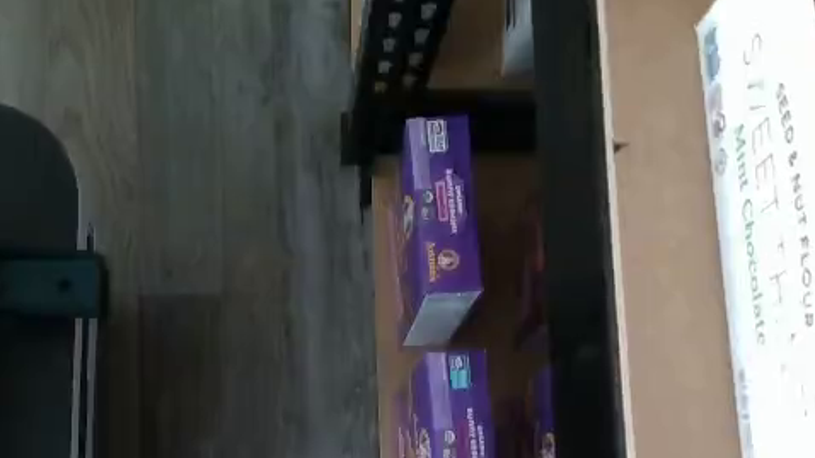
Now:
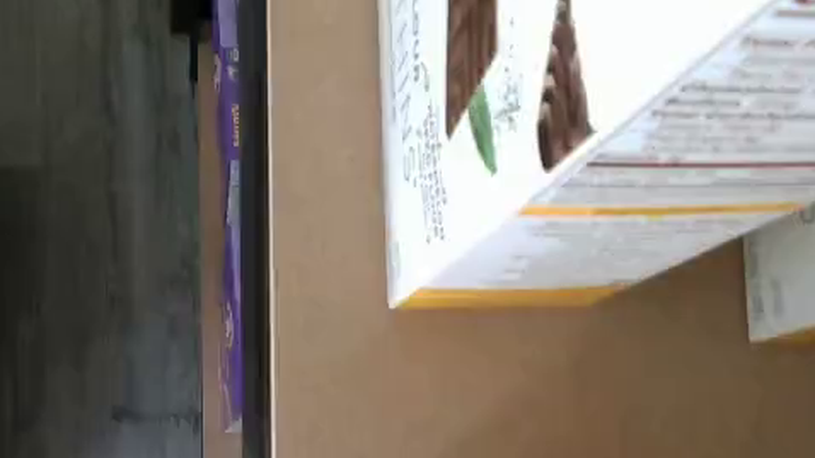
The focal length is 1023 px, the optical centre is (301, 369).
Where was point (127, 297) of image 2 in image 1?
[302, 414]
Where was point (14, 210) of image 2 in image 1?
[197, 334]
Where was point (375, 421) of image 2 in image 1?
out of view
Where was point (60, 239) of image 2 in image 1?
[240, 360]
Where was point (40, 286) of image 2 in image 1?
[221, 406]
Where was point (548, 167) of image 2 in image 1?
out of view
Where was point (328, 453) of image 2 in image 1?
out of view
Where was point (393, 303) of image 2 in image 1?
out of view
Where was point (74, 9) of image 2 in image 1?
[251, 146]
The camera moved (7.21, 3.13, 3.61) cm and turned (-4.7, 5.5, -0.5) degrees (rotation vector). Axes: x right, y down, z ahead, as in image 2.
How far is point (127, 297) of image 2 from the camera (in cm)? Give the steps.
In image 1: (302, 414)
Lens distortion: small
Corrected for the turn = (302, 414) rotated by (4.7, -5.5, 0.5) degrees = (203, 330)
Shift in x = 203 − 127 = 76 px
Pixels from centre = 203 − 301 = -98 px
Depth = (focal length × move right − pixels from centre × move ahead) / shift = (1023 × 7.21 − (-98) × 3.61) / 76 = (7375.83 − (-353.78)) / 76 = 7729.61 / 76 = 101.7 cm
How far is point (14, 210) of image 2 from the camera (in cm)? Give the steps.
In image 1: (197, 334)
Lens distortion: small
Corrected for the turn = (197, 334) rotated by (4.7, -5.5, 0.5) degrees = (96, 247)
Shift in x = 96 − 14 = 82 px
Pixels from centre = 96 − 301 = -205 px
Depth = (focal length × move right − pixels from centre × move ahead) / shift = (1023 × 7.21 − (-205) × 3.61) / 82 = (7375.83 − (-740.05)) / 82 = 8115.88 / 82 = 99.0 cm
